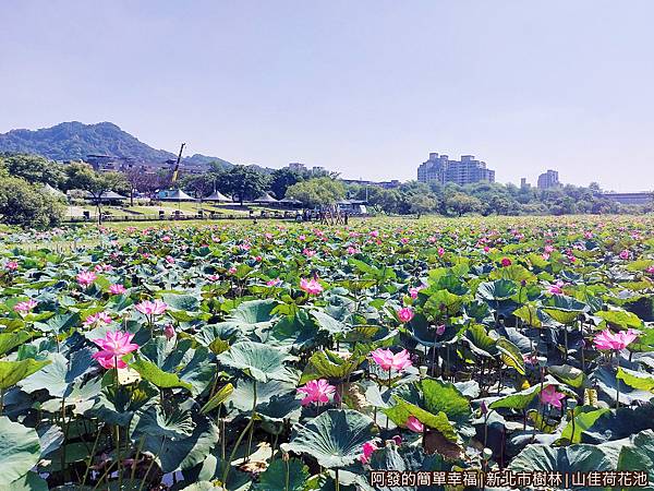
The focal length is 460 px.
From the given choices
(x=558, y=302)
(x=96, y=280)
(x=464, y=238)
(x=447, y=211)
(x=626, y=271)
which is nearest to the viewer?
(x=558, y=302)

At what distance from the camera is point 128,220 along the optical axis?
35.7m

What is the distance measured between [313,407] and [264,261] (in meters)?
5.00

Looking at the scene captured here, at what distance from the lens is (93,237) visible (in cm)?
1798

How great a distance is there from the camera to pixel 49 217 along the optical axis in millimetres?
24391

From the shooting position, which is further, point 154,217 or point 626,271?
point 154,217

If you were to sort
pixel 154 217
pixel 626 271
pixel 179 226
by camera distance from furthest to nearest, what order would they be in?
1. pixel 154 217
2. pixel 179 226
3. pixel 626 271

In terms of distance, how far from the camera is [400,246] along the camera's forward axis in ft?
32.9

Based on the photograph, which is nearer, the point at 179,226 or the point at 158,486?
the point at 158,486

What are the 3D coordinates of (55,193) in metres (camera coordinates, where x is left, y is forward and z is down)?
(17.82, 30.06, -3.39)

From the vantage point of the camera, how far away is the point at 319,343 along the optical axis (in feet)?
9.41

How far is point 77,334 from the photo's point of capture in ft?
8.92

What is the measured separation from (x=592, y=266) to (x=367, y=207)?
71.6m

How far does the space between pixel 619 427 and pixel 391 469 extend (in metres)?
0.91

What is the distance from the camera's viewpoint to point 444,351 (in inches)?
125

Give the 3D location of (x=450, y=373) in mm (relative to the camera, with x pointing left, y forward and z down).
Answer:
(-927, 3436, 959)

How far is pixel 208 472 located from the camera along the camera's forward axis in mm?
1925

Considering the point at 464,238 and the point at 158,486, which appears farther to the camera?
the point at 464,238

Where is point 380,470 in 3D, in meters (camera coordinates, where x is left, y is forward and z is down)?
(-0.17, 1.47, 0.72)

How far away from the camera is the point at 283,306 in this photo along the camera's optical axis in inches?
124

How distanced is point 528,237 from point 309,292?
463 inches

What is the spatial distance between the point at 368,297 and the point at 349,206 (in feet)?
222

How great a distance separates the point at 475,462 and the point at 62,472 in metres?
1.91
